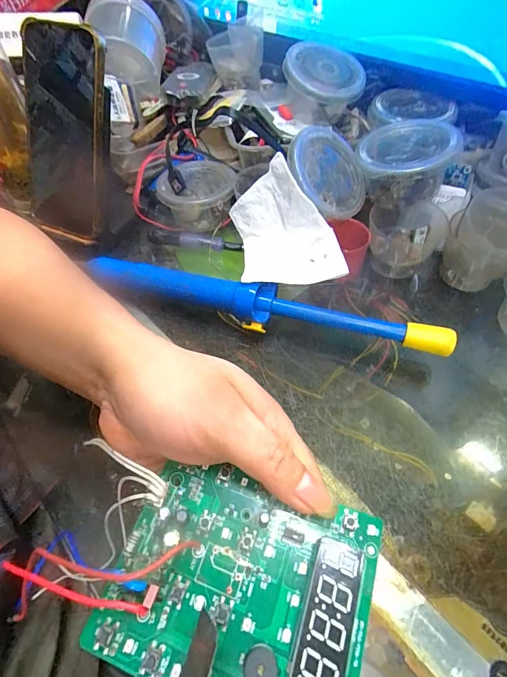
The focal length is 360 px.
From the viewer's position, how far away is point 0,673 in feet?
1.041

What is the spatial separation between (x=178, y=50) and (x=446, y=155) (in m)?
0.354

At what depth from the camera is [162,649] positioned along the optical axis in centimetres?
15.0

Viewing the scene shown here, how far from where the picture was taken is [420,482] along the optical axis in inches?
8.99

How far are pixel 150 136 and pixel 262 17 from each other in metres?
0.189

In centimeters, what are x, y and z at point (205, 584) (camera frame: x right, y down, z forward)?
(-2.2, 11.0, 16.2)

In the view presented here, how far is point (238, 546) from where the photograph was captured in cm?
17.0

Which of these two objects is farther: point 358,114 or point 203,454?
point 358,114

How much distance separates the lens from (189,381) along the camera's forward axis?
0.577ft

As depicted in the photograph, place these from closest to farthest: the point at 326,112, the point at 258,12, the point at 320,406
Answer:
1. the point at 320,406
2. the point at 326,112
3. the point at 258,12

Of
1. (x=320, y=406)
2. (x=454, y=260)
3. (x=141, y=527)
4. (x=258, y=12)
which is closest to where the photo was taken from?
(x=141, y=527)

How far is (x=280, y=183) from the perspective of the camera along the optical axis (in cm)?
29.6

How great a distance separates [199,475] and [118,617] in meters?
0.066

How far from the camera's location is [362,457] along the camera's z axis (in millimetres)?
237

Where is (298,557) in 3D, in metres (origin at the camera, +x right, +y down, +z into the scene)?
(0.021, 0.102, 0.168)

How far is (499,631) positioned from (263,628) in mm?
132

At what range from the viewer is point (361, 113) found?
0.379 m

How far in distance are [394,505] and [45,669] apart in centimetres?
36.6

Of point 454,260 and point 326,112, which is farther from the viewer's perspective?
point 326,112

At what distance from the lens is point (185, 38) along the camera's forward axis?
0.473m

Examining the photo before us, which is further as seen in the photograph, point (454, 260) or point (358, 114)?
point (358, 114)

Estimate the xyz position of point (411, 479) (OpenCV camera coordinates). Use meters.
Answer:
(0.100, 0.089, 0.229)

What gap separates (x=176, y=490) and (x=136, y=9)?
49.3cm
